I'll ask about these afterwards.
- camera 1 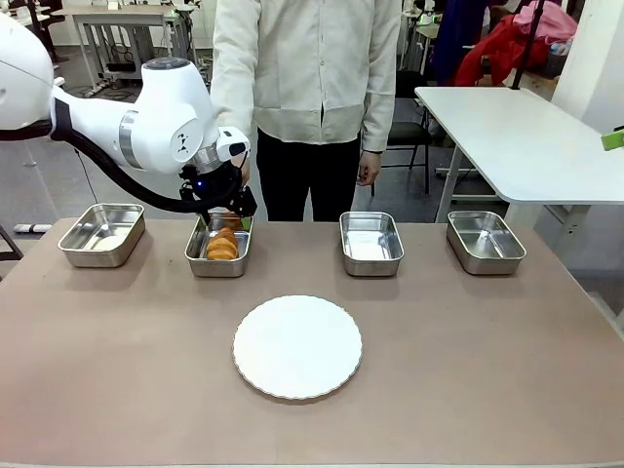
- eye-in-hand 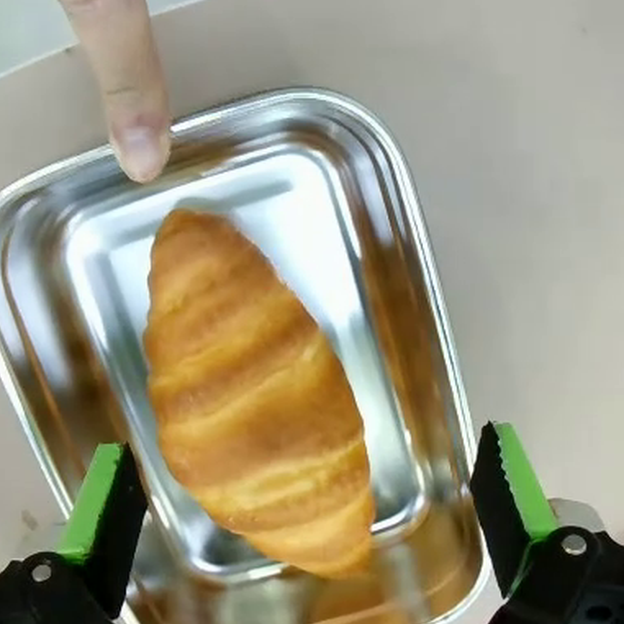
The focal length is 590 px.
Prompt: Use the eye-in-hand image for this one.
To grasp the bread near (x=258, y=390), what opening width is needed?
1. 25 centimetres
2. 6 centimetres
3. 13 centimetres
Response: 2. 6 centimetres

